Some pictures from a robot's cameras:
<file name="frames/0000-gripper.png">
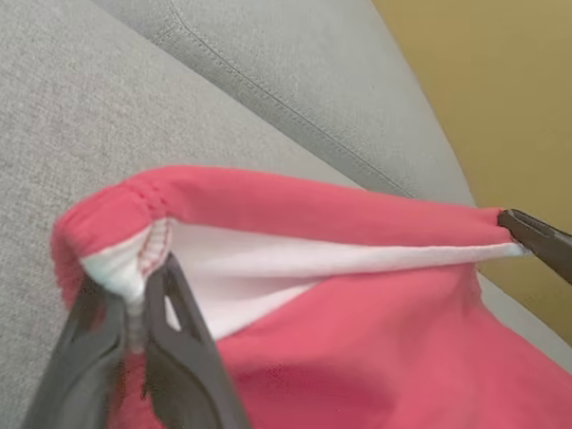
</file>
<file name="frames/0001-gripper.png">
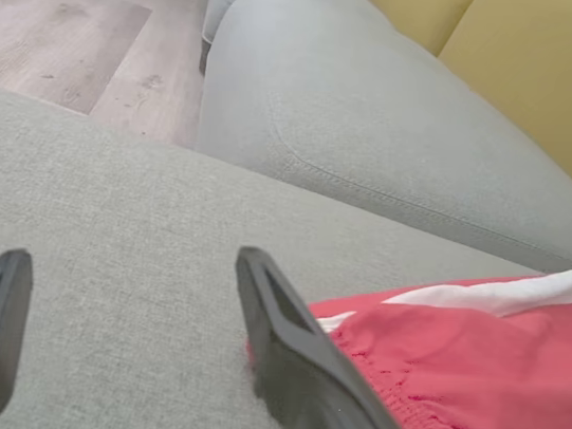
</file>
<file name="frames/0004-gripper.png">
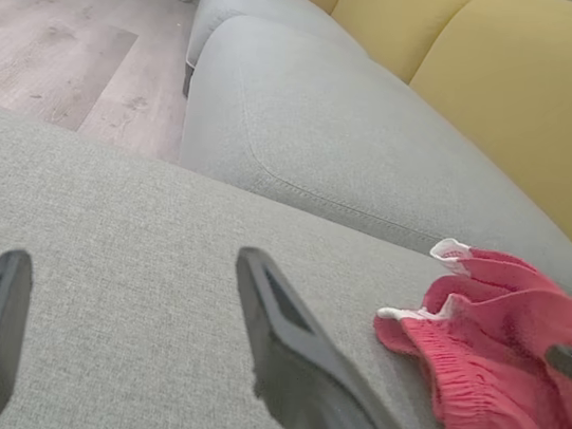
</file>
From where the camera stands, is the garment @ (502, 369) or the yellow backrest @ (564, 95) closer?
garment
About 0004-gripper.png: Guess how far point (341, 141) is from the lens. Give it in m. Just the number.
0.762
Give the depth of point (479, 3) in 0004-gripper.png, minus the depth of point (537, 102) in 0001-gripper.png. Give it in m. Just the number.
0.375
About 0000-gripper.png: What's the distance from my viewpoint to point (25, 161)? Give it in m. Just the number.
0.150
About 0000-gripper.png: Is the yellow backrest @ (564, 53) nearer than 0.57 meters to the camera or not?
No.
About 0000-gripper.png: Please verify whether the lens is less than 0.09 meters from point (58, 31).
No.
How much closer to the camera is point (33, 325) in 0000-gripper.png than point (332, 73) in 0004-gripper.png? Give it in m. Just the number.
0.988
